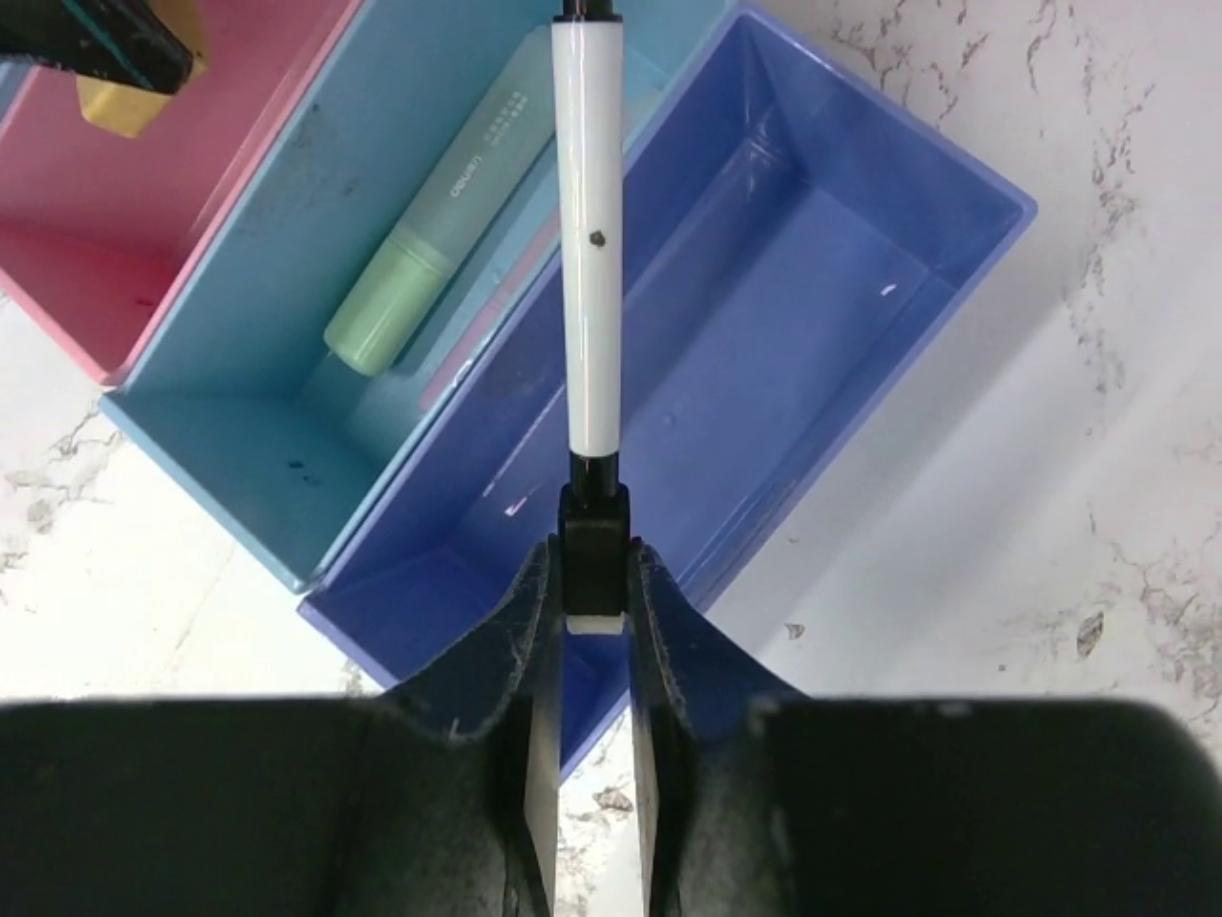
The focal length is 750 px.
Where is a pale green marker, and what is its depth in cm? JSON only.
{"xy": [510, 125], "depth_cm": 22.0}
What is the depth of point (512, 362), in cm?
17.3
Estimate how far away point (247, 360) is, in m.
0.22
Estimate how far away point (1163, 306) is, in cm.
20.1
